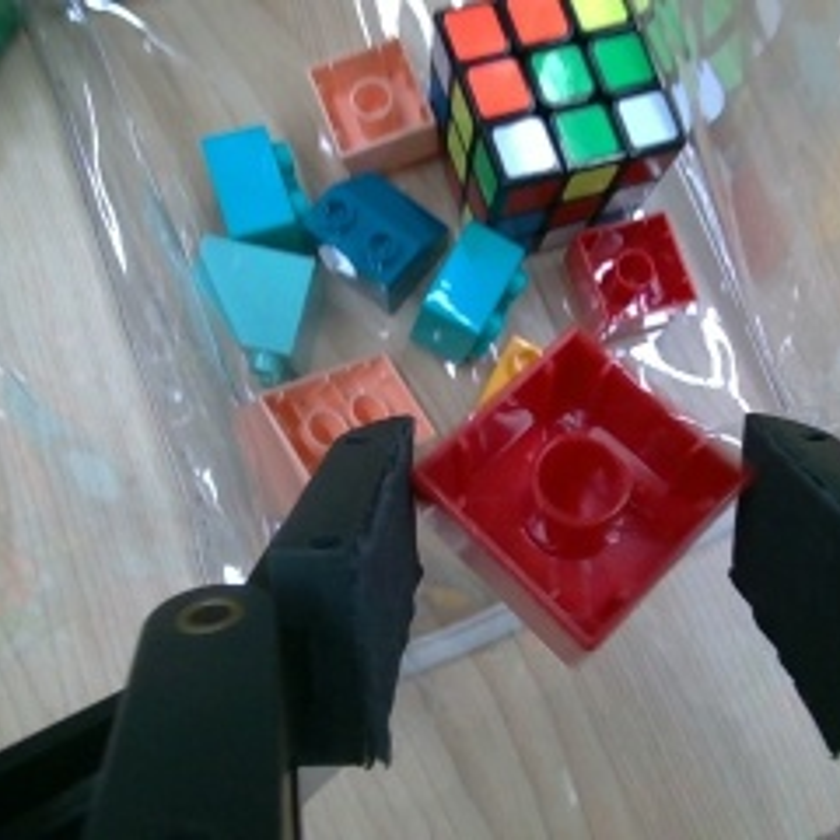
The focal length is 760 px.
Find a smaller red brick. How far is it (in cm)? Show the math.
Pixel: (628, 271)
Endpoints: (573, 290), (685, 262)
Size in pixels = sqrt((685 - 573)^2 + (290 - 262)^2) = 115 px
True size: about 3.7 cm
Distance from the camera = focal length * true size / size in pixels = 760 * 3.7 / 115 = 24.5 cm
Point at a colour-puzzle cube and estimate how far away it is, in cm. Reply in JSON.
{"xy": [554, 96], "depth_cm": 20.6}
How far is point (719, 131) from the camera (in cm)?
27.7
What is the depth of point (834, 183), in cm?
28.2
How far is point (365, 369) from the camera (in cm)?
22.4
